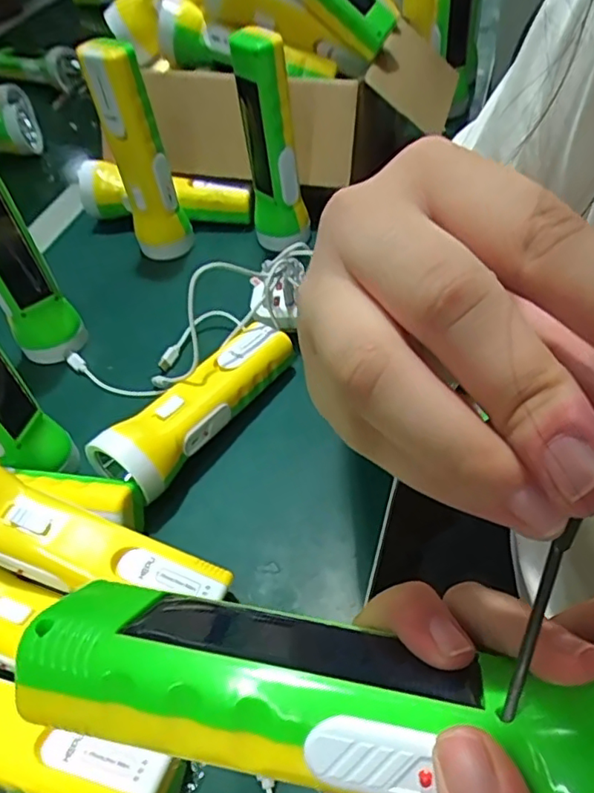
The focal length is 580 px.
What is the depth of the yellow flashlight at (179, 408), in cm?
40.9
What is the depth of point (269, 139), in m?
0.47
